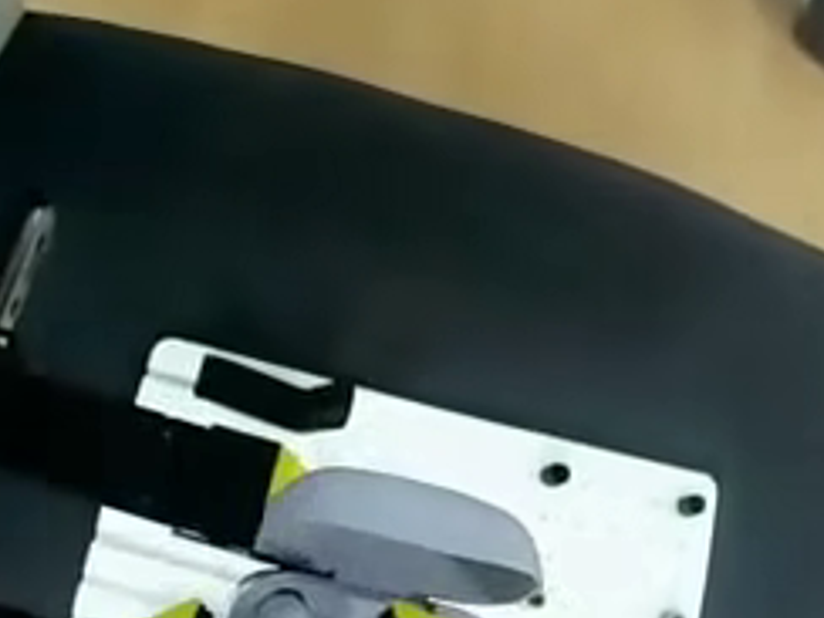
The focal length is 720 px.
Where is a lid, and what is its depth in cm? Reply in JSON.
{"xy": [406, 538], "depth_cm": 10.8}
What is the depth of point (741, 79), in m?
1.455
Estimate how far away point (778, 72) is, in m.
1.487
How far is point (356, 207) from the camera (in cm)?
37.7
